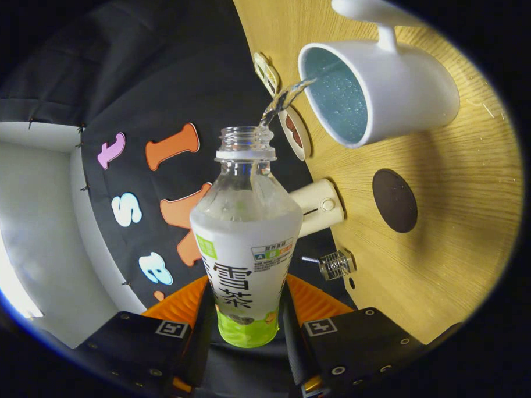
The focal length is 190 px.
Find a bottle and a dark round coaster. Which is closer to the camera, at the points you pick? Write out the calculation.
Bottle: at (246, 215), depth: about 8.0 cm
Dark round coaster: at (394, 195), depth: about 18.0 cm
Compare the depths: 8.0 < 18.0
Closer: bottle
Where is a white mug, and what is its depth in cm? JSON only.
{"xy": [388, 94], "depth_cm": 5.0}
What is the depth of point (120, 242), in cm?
91.5
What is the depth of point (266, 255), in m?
0.082
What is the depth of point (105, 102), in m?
0.846
